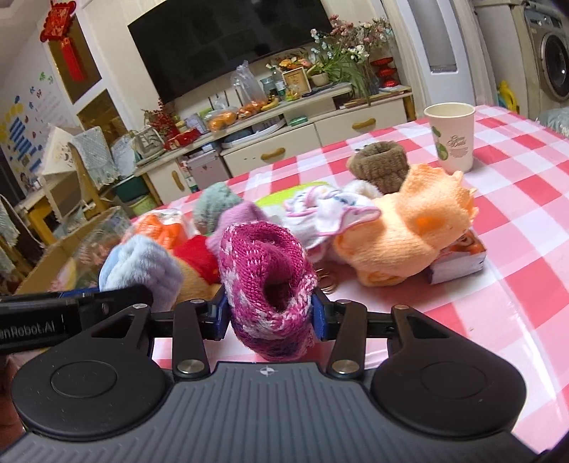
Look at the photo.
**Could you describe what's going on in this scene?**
A black gripper is reaching over a table with a pink and white checked cloth, where a pile of soft, colourful items sits alongside a paper cup. Behind it is a living space with a large dark screen on the wall, a low cabinet with drawers holding flowers and assorted clutter, and a washing machine off to the right.

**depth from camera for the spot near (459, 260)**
0.5 feet

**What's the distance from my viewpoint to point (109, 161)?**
5.1 feet

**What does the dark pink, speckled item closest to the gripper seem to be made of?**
Knitted or crocheted yarn

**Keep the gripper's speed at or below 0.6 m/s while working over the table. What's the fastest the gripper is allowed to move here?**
0.6 m/s

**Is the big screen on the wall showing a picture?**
No, it's dark.

